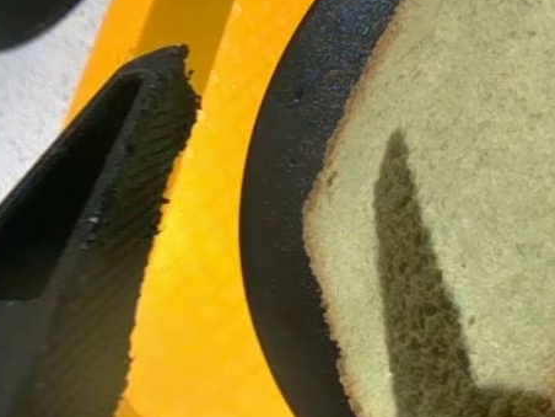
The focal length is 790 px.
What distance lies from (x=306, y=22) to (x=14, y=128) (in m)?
0.167

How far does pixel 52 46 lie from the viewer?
1.211 feet

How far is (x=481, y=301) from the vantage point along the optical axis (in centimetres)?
12.6

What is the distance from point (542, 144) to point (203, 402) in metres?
0.162

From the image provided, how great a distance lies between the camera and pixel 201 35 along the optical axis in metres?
0.302

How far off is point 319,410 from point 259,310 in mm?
35

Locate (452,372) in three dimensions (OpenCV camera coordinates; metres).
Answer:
(0.029, 0.027, 0.133)

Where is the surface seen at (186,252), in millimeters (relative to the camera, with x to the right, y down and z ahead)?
(-30, 14, 276)

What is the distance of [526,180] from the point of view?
0.120 meters

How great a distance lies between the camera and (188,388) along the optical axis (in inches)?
10.09

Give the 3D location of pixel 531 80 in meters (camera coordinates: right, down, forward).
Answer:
(0.040, -0.020, 0.120)

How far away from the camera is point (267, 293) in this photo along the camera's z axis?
23.4 cm

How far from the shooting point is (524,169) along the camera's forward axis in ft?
0.396

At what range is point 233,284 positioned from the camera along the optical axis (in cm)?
26.0

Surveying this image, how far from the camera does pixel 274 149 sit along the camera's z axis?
0.813 feet

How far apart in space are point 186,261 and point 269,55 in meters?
0.078
